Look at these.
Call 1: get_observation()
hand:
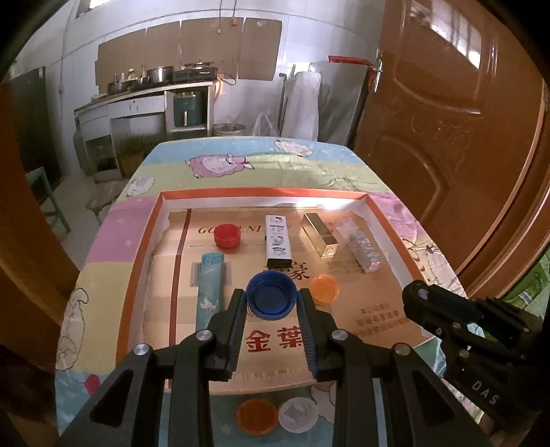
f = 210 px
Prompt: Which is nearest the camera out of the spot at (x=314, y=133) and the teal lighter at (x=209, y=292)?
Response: the teal lighter at (x=209, y=292)

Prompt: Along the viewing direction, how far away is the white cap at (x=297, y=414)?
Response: around 0.119 metres

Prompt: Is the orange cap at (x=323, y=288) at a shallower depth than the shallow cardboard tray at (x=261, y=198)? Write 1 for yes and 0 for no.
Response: 1

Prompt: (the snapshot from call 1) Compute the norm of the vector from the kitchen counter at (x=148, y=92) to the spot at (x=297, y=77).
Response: around 1.016 metres

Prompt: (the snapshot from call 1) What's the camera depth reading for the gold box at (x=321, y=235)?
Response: around 0.233 metres

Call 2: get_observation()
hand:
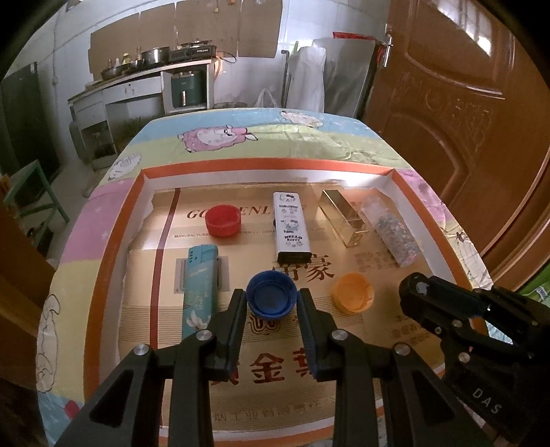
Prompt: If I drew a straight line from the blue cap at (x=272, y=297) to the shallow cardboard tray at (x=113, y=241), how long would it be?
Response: around 0.128 metres

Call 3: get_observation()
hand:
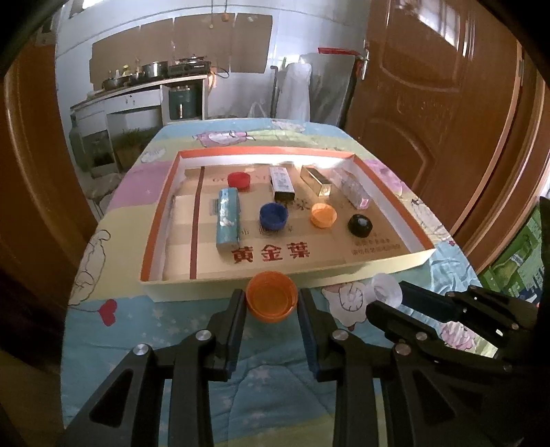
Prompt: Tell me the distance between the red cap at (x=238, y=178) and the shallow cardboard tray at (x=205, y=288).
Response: around 0.159 metres

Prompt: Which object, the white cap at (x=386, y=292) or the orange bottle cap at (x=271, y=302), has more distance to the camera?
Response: the white cap

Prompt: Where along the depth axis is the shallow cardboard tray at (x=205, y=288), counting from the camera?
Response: around 0.148 metres

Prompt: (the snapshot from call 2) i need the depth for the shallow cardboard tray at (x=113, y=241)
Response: around 0.130 metres

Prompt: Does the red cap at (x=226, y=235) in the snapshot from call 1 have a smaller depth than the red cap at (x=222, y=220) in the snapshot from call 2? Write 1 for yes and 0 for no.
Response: 0

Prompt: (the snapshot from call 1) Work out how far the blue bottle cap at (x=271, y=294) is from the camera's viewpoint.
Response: around 0.124 metres

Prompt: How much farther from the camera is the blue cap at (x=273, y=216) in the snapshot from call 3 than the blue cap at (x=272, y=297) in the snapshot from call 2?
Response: 0.100 metres

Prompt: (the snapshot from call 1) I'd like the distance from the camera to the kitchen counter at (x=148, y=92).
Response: around 0.995 metres

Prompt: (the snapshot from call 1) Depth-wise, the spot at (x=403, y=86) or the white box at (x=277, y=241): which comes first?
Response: the white box at (x=277, y=241)

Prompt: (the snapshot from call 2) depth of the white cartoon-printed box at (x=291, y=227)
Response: around 0.166 metres

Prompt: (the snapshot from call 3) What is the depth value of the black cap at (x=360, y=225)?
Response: around 0.229 metres

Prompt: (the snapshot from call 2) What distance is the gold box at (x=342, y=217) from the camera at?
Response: around 0.176 metres

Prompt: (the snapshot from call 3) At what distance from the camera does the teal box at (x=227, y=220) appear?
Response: around 0.206 metres

